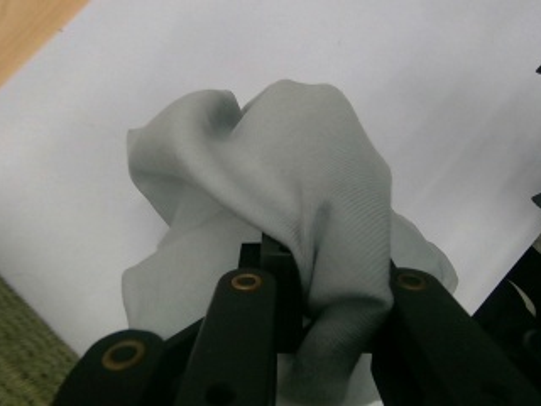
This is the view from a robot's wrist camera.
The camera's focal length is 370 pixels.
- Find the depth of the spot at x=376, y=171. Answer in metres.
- Approximately 0.081 metres.
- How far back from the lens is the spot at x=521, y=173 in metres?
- The spot at x=521, y=173 sits about 0.362 metres away.
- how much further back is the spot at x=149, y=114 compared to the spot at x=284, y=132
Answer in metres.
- Depth difference is 0.274 metres.
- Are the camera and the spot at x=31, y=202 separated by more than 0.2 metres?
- yes
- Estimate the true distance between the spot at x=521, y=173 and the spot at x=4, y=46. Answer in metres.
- Best guess: 0.546 metres.
